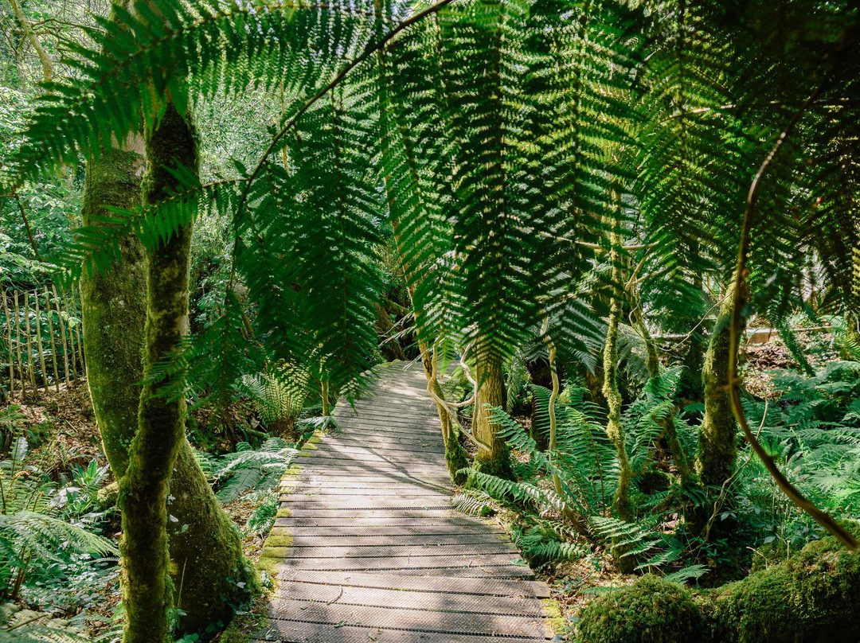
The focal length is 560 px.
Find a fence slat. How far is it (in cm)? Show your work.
Location: (52, 339)
Opposite edges: (45, 286), (57, 392)
Span in pixels = √((57 − 45)² + (392 − 286)²) = 107 px
True span ≈ 91.3 cm
Distance from the camera = focal length × true span / span in pixels = 560 × 91.3 / 107 = 477.8 cm
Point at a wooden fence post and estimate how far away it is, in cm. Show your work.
Location: (19, 344)
Opposite edges: (15, 290), (22, 396)
Span in pixels = √((22 − 15)² + (396 − 290)²) = 106 px
True span ≈ 88.5 cm
Distance from the camera = focal length × true span / span in pixels = 560 × 88.5 / 106 = 467.5 cm
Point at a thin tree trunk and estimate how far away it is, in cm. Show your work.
Location: (613, 407)
Opposite edges: (615, 224), (623, 571)
Span in pixels = √((623 − 615)² + (571 − 224)²) = 347 px
True span ≈ 197.4 cm
Distance from the camera = focal length × true span / span in pixels = 560 × 197.4 / 347 = 318.6 cm
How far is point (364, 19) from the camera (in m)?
1.06
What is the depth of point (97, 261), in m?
1.13
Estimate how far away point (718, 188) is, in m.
1.00
